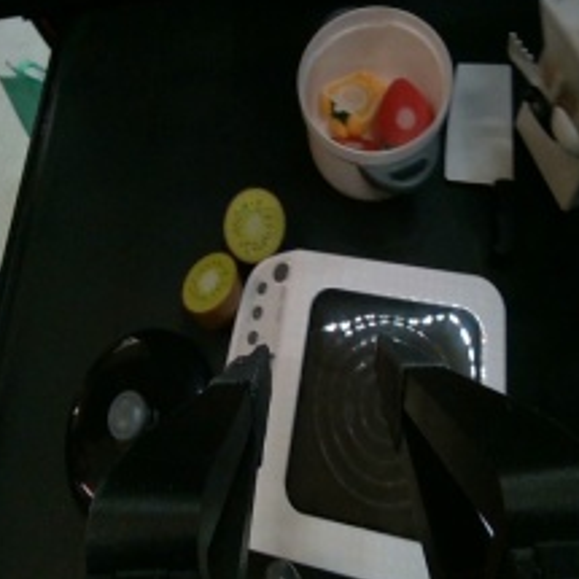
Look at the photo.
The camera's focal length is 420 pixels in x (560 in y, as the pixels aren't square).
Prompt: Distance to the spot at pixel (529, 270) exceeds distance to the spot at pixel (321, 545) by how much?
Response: That's about 7 centimeters.

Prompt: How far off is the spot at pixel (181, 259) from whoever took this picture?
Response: The camera is 34 centimeters from the spot at pixel (181, 259).

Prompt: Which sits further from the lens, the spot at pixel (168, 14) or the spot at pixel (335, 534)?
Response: The spot at pixel (168, 14) is further away.

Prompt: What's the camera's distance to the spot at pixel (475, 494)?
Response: It's 8 centimeters away.

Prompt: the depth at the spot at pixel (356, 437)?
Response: I'd estimate 27 centimeters.

